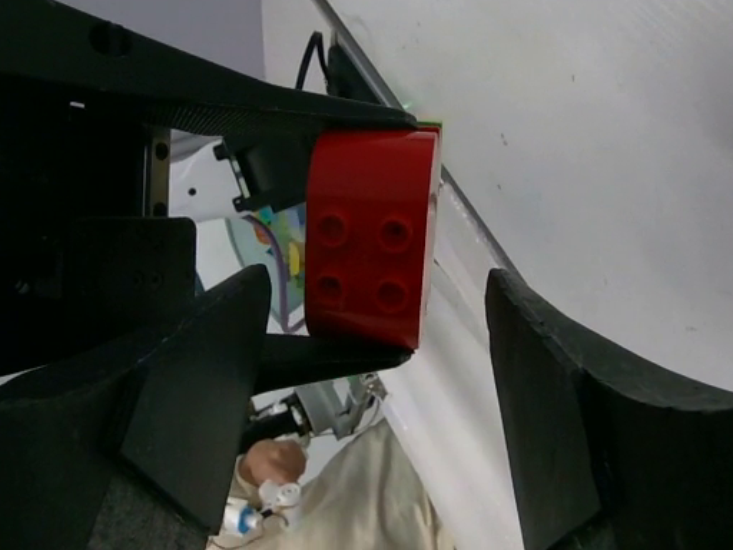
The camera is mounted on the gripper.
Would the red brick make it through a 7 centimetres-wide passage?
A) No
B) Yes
B

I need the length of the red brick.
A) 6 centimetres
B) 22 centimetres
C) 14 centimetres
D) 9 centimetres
A

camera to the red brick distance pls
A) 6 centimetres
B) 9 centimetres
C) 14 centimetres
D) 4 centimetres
C

